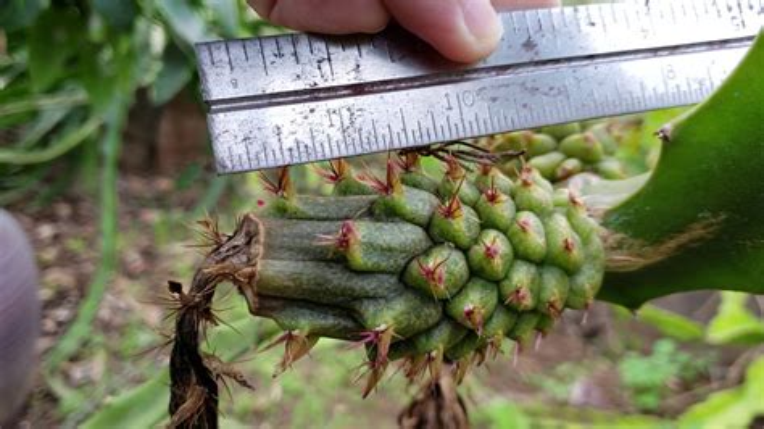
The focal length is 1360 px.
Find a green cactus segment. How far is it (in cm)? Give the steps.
Position in the image: (429, 262)
Opposite edges: (255, 287), (600, 239)
Span in pixels = √((600 - 255)² + (287 - 239)²) = 348 px
Physical span ≈ 7.0 cm
Depth = focal length · physical span / span in pixels = 1360 · 7.0 / 348 = 27.4 cm
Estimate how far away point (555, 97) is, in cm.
30.3
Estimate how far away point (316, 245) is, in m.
0.267
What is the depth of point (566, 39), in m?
0.307
